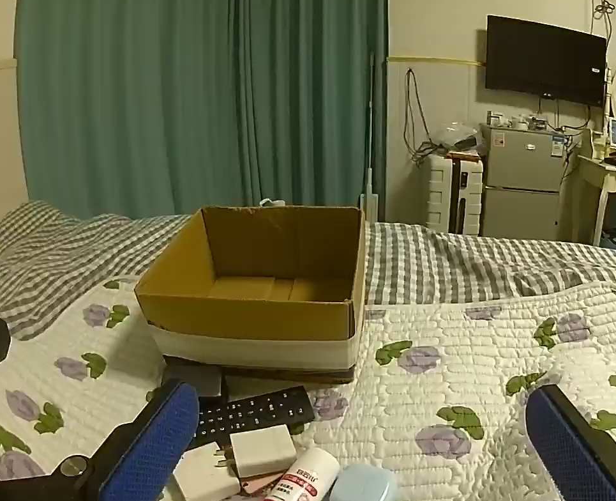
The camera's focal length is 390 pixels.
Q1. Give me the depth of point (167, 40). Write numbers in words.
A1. One hundred fifty-six centimetres.

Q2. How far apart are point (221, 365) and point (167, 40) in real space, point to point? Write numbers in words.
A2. One hundred seventy centimetres.

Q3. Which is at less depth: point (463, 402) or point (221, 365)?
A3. Point (463, 402).

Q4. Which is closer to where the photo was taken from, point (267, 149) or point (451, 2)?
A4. Point (451, 2).

